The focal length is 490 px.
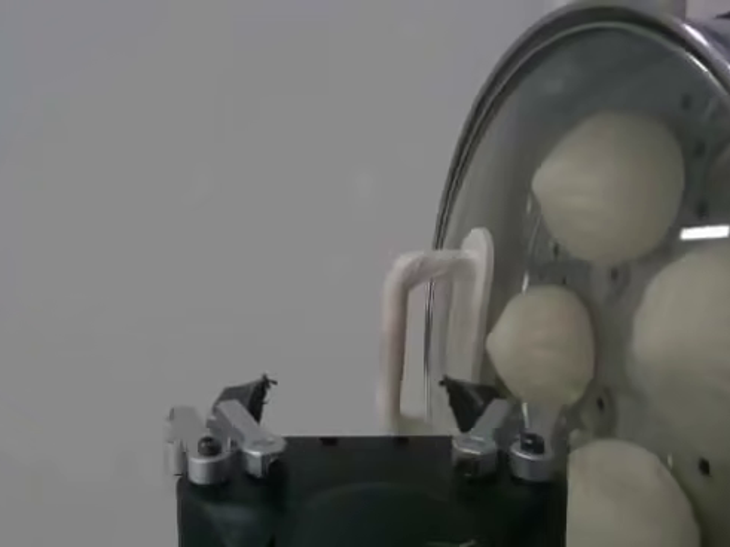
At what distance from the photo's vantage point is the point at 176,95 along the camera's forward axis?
532 mm

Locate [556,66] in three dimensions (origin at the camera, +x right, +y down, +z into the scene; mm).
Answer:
(91, -99, 240)

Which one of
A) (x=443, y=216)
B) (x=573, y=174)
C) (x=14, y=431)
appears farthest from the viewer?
(x=14, y=431)

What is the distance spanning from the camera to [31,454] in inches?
19.34

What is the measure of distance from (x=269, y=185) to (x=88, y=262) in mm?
215

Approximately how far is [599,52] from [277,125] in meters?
0.390

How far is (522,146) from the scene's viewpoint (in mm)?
283

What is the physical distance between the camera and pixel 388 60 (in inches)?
22.46

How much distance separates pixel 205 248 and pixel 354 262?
16.7cm

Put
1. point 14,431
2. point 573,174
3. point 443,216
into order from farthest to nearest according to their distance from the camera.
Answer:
point 14,431
point 443,216
point 573,174

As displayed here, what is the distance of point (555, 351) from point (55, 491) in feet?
1.703

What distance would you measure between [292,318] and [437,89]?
31.5 cm

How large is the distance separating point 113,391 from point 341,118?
1.293 ft

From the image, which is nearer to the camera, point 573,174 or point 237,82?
point 573,174

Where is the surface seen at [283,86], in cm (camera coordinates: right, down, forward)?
(-9.4, -21.2, 55.1)

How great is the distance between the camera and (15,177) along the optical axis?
0.506m

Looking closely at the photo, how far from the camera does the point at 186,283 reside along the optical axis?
0.526 metres

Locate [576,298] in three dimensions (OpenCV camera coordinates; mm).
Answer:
(119, 14, 286)

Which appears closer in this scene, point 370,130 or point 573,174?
point 573,174

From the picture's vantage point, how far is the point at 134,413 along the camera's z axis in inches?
20.10

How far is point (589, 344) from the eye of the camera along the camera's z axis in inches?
10.81

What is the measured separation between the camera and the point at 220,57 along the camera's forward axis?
54.2cm

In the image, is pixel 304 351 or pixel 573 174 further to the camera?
pixel 304 351
